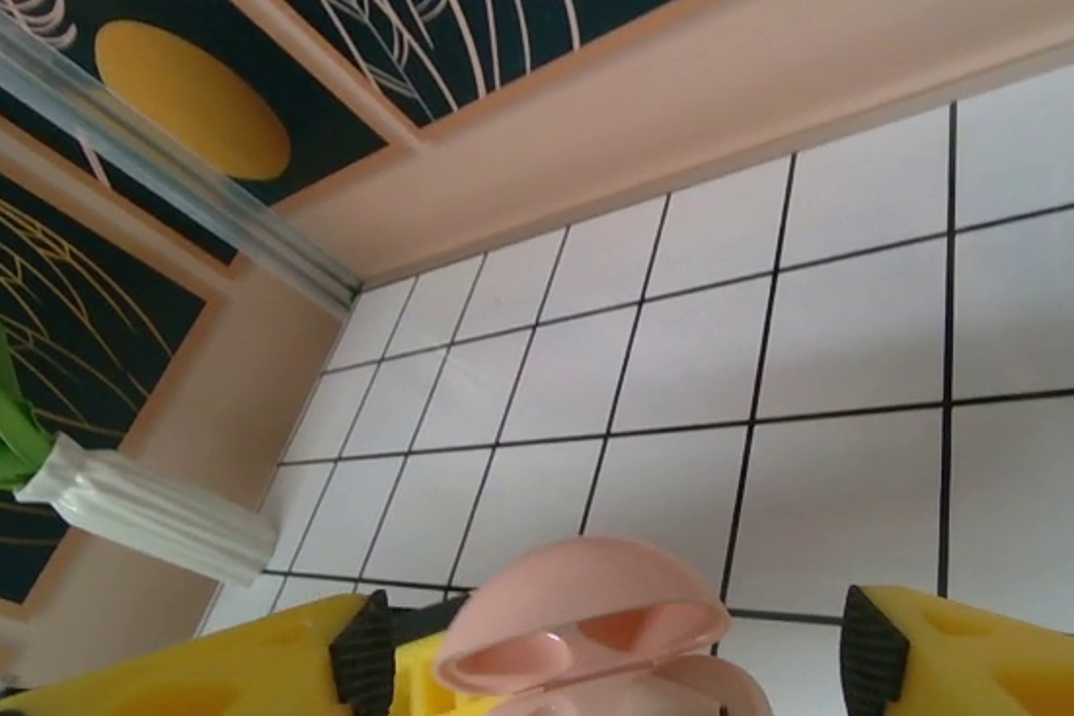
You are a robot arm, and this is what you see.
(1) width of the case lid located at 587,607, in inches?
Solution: approximately 0.9 in
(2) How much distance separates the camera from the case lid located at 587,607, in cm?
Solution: approximately 11.2 cm
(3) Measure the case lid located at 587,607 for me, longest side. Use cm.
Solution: approximately 4.1 cm
